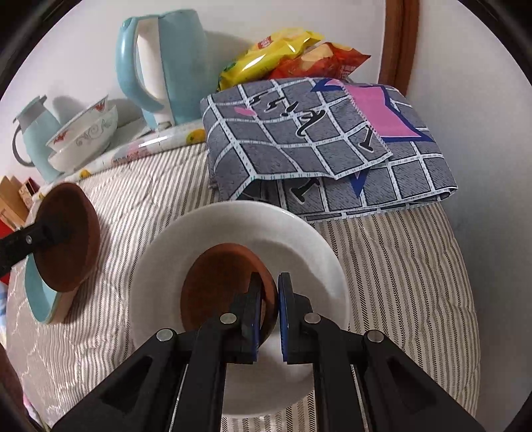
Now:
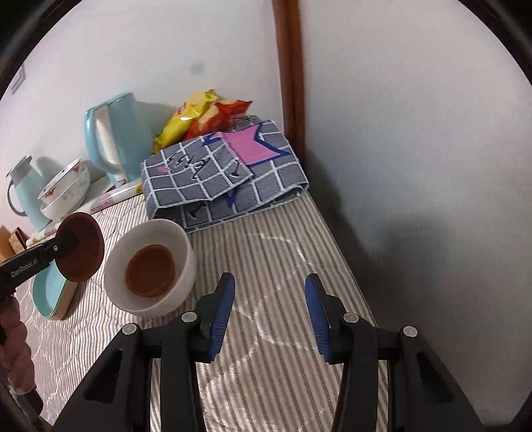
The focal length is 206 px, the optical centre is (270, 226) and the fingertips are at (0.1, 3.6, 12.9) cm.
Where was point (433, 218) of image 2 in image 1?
out of view
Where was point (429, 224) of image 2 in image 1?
out of view
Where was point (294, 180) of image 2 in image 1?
[446, 181]
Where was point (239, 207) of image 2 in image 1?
[370, 198]
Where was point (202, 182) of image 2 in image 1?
[316, 145]
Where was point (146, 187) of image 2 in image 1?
[216, 133]
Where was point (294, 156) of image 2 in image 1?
[436, 146]
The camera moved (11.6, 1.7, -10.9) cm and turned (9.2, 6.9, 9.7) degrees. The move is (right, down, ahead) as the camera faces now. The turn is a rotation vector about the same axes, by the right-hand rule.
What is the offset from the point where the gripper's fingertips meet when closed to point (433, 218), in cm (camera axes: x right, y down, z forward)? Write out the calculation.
Match in image 1: out of view, so can't triangulate
Depth by eye ≈ 20.1 cm
Right of the camera ≈ 20.8 cm
Down from the camera ≈ -1.1 cm
From the fingertips = (right, down, depth) − fingertips = (20.8, -1.1, 20.1) − (0.1, 3.6, 12.9) = (20.7, -4.7, 7.2) cm
Between the fingers? no
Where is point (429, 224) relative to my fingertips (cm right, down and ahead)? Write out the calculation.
Match in image 1: out of view, so can't triangulate
Depth by eye ≈ 21.2 cm
Right of the camera ≈ 21.0 cm
Down from the camera ≈ -0.3 cm
From the fingertips = (right, down, depth) − fingertips = (21.0, -0.3, 21.2) − (0.1, 3.6, 12.9) = (20.9, -3.9, 8.3) cm
Between the fingers? no
